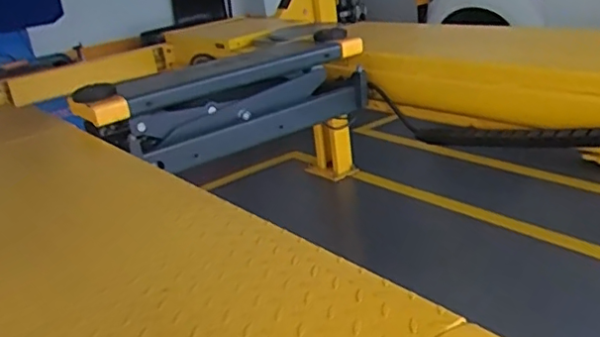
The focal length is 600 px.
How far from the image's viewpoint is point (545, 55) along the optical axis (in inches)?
84.58

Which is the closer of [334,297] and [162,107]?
[334,297]

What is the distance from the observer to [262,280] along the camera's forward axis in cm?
73.7

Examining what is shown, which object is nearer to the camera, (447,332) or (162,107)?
(447,332)

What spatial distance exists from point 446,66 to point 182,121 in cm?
78.2

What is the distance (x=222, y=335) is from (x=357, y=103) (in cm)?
129.9

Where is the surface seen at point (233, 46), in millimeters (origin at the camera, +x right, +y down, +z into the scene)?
(-261, -477, 2355)

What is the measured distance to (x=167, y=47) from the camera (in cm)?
276.0

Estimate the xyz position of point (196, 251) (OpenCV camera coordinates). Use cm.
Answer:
(-14.2, 11.4, 83.0)

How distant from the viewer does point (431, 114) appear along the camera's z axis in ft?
5.863

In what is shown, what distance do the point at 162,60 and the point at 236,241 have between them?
1.996 metres

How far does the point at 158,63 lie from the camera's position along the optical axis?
8.953 feet

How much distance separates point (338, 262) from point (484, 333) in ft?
0.678

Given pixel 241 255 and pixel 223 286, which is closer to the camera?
pixel 223 286

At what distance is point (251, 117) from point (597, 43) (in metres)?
1.303

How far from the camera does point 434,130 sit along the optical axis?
69.41 inches

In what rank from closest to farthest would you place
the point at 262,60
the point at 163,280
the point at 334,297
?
the point at 334,297 → the point at 163,280 → the point at 262,60

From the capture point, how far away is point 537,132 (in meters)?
1.449

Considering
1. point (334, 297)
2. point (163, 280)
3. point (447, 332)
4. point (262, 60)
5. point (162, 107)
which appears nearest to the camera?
point (447, 332)

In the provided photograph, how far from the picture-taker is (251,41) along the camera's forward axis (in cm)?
245.1

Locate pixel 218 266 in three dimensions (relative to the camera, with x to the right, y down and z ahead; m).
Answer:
(-0.105, 0.125, 0.773)

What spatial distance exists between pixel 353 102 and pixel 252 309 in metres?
1.238

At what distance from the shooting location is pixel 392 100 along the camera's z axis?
5.938ft
